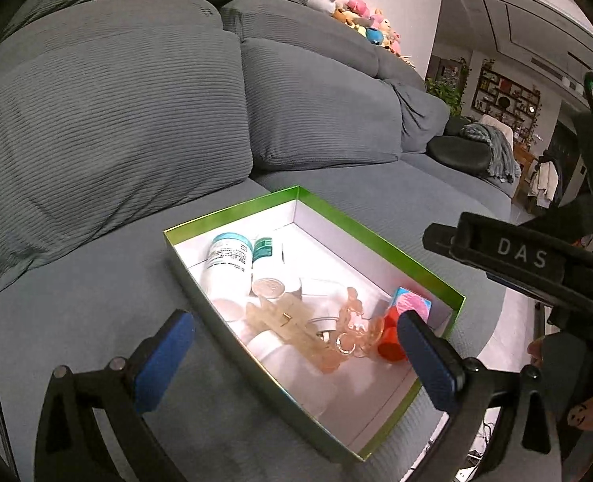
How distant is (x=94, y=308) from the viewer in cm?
20.9

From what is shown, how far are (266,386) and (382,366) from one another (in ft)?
0.401

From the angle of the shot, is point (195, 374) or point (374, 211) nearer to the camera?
point (195, 374)

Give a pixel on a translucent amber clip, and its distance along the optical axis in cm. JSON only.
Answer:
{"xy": [286, 321], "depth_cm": 19.3}

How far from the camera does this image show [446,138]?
1.046 m

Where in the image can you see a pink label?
(407, 305)

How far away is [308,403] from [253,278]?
0.434ft

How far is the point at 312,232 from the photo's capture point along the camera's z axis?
347 mm

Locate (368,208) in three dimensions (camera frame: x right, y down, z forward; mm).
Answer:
(146, -66, 474)

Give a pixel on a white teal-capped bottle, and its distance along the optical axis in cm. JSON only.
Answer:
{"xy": [228, 265], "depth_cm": 22.6}

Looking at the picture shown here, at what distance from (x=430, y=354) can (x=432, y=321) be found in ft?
0.700

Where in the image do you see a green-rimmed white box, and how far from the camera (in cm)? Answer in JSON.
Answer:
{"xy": [234, 217], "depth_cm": 28.7}

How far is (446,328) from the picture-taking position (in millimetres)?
198

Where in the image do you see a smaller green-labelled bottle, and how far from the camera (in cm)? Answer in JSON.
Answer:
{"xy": [264, 253], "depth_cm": 26.3}

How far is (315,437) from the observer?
0.130 m

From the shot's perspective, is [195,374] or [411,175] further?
[411,175]

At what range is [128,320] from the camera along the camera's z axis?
21.1 cm

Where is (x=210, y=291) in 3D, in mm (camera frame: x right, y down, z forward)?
(-77, 46, 205)

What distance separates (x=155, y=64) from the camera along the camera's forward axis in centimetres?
24.9

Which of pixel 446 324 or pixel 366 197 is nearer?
pixel 446 324

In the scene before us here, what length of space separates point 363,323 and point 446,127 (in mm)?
1419

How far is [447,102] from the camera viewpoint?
1.330m
